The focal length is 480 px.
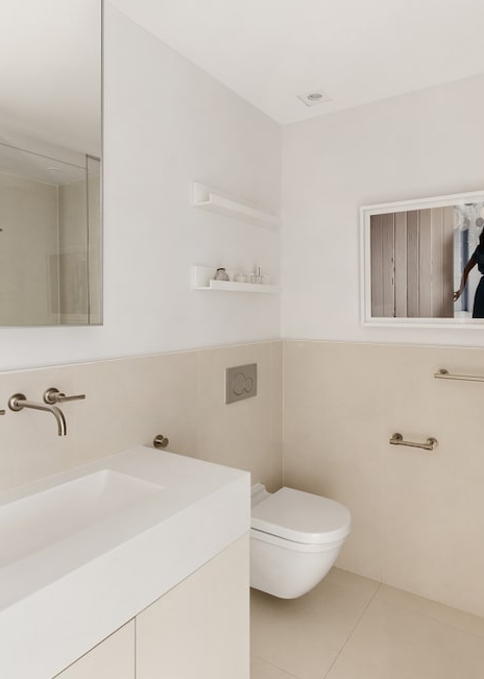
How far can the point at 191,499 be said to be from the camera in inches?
45.4

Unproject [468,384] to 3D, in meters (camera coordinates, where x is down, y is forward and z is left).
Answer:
(0.19, 1.98, -0.96)

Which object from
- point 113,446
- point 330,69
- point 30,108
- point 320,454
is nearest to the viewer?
point 30,108

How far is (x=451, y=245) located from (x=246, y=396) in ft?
3.62

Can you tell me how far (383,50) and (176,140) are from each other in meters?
0.85

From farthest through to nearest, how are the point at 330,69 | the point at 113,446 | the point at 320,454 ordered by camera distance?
the point at 320,454
the point at 330,69
the point at 113,446

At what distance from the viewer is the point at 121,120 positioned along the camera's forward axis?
1599 mm

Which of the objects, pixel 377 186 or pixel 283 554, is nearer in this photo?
pixel 283 554

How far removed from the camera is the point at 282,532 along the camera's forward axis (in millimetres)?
1817

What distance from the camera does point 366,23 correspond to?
64.3 inches

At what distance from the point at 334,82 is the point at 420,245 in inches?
31.1

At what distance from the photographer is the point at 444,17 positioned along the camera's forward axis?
5.22 feet

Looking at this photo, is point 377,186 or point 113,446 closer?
point 113,446

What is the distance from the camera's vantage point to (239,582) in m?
1.27

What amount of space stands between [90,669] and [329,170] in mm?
2171

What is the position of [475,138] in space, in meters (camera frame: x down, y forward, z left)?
(-0.84, 1.96, -0.97)

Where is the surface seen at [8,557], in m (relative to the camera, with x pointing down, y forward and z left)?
(0.51, 1.15, 0.55)

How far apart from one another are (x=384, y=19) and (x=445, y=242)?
0.87 metres

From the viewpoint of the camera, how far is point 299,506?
2.04m

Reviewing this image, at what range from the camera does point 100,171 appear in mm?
1493

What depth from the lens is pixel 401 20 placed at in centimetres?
161

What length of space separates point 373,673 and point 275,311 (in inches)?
62.6

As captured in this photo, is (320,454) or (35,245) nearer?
(35,245)
